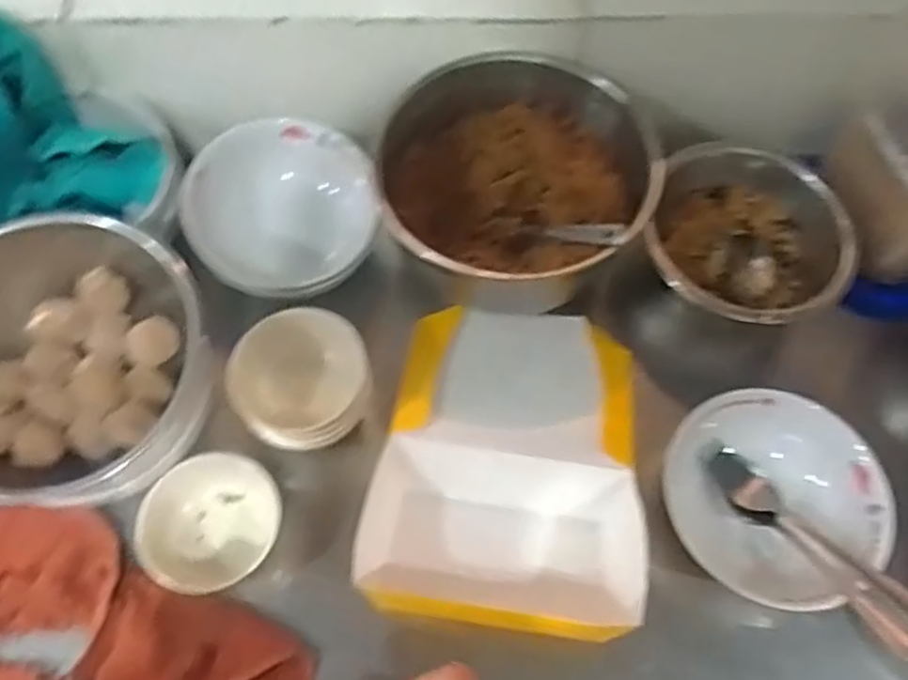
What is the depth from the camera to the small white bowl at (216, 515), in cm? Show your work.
Opposite edges: (134, 523), (281, 523)
True size across the line of sight ≈ 10.5 cm
Size in the image = 281 - 134 = 147 px
Focal length ≈ 750 px
Distance = focal length × true size / size in the image = 750 × 10.5 / 147 = 53.6 cm
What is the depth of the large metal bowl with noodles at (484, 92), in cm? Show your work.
Opposite edges: (375, 172), (666, 172)
True size across the line of sight ≈ 23.7 cm
Size in the image = 666 - 375 = 291 px
Distance = focal length × true size / size in the image = 750 × 23.7 / 291 = 61.1 cm
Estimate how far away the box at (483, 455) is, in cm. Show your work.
Opposite edges: (499, 313), (499, 627)
True size across the line of sight ≈ 23.4 cm
Size in the image = 627 - 313 = 314 px
Distance = focal length × true size / size in the image = 750 × 23.4 / 314 = 55.9 cm
